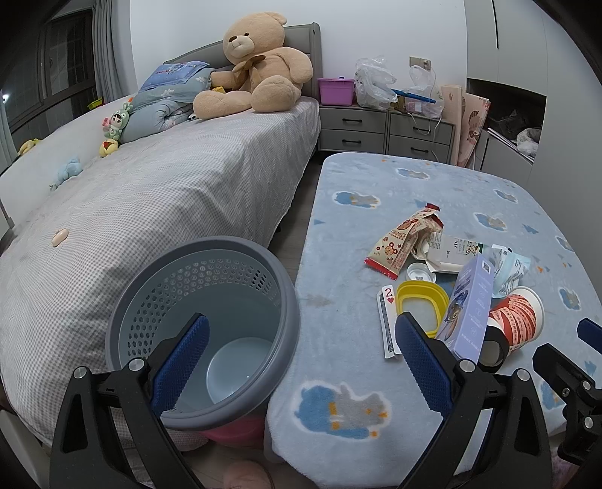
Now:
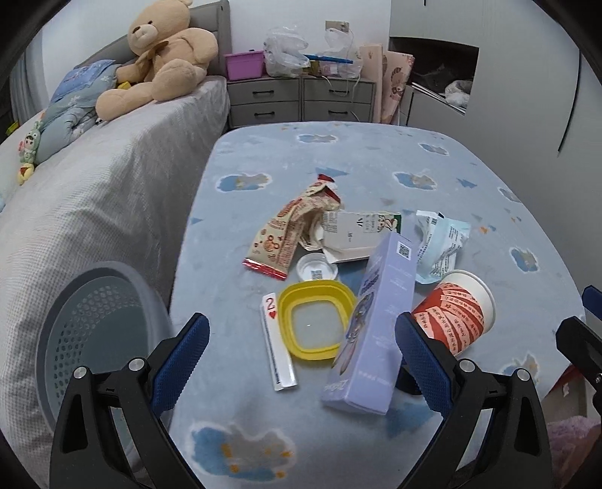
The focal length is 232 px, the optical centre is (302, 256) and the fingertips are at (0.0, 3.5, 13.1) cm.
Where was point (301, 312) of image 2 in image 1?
[408, 305]
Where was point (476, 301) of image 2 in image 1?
[532, 308]
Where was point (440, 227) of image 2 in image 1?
[509, 258]
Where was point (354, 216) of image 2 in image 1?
[453, 239]
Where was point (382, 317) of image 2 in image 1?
[474, 305]
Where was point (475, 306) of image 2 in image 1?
[531, 311]
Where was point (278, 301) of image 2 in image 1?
[396, 291]
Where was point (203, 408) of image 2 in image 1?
[319, 369]
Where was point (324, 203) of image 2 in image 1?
[432, 226]
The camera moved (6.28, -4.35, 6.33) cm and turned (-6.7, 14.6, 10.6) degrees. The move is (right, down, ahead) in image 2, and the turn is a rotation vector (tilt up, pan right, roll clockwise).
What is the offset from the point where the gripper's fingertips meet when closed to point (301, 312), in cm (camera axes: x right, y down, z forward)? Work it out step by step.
Match in image 1: (408, 305)
Lens distortion: small
With the camera's turn undone = (408, 305) rotated by (6.7, -14.6, -10.6) degrees = (346, 261)
Shift in y = 261 - 312 = -51 px
Pixels from centre = 261 - 256 = 5 px
Depth = (focal length * move down - pixels from centre * move ahead) / shift = (232 * (-4.35) - 5 * 6.33) / (-51) = (-1009.2 - 31.65) / (-51) = -1040.85 / (-51) = 20.4 cm
Right of the camera = (x - centre x) * depth / focal length = (301 - 302) * 20.4 / 232 = -0.1 cm
Down from the camera = (y - centre y) * depth / focal length = (312 - 256) * 20.4 / 232 = 4.9 cm
Offset = (right, down, depth) - fingertips = (-0.1, 4.9, 20.4) - (0.0, 3.5, 13.1) = (-0.1, 1.4, 7.3) cm
Would the fingertips close on that exact spot? no
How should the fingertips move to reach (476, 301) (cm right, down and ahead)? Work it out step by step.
Match in image 1: (532, 308)
Lens distortion: too large to triangulate
Depth ~ 14.3 cm
Right of the camera ~ 13.8 cm
Down from the camera ~ 3.6 cm
Offset = (right, down, depth) - fingertips = (13.8, 3.6, 14.3) - (0.0, 3.5, 13.1) = (13.8, 0.1, 1.2) cm
Would the fingertips close on that exact spot? no
